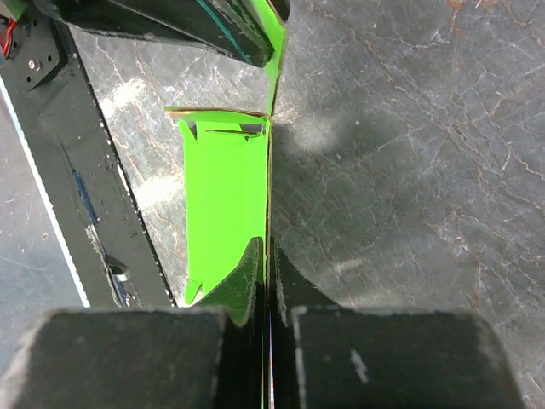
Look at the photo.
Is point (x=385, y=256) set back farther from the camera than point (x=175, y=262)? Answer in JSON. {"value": false}
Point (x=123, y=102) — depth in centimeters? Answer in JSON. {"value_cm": 31.2}
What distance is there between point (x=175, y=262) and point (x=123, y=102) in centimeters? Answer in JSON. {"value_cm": 15.8}
